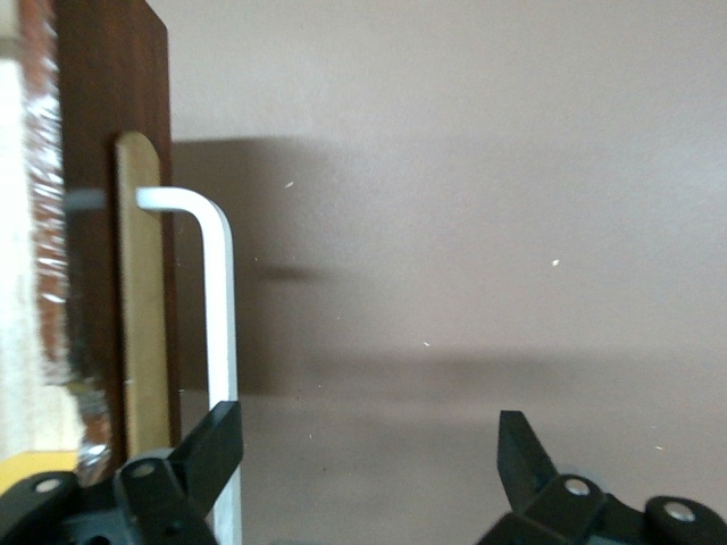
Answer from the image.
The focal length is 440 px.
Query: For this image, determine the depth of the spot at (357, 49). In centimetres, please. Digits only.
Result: 29.5
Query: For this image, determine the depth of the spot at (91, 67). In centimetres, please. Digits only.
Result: 13.8
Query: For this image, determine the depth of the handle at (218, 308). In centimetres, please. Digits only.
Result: 15.8
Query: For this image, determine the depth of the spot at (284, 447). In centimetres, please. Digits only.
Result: 31.0
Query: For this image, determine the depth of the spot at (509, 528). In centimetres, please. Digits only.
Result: 8.3
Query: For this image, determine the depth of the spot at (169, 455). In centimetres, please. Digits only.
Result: 12.1
